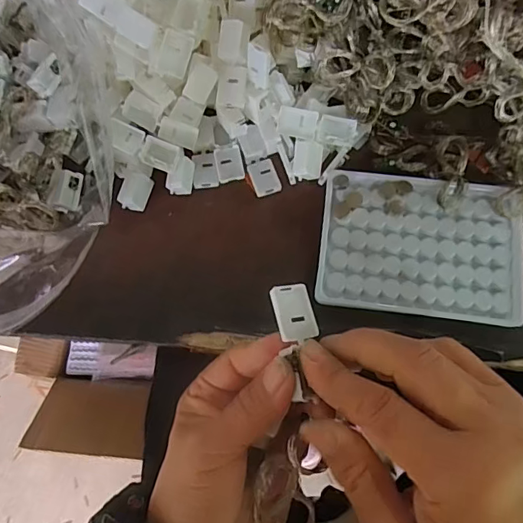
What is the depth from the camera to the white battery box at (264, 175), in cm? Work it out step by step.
Opposite edges: (258, 160), (270, 195)
Physical size parallel to the image plane ≈ 2.7 cm
Size in pixels = sqrt((270 - 258)^2 + (195 - 160)^2) = 37 px
Focal length ≈ 470 px
Distance = focal length * physical size / size in pixels = 470 * 2.7 / 37 = 34.3 cm
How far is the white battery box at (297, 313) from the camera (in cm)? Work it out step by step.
Opposite edges: (283, 285), (300, 342)
Physical size parallel to the image plane ≈ 2.9 cm
Size in pixels = sqrt((300 - 283)^2 + (342 - 285)^2) = 59 px
Distance = focal length * physical size / size in pixels = 470 * 2.9 / 59 = 23.1 cm
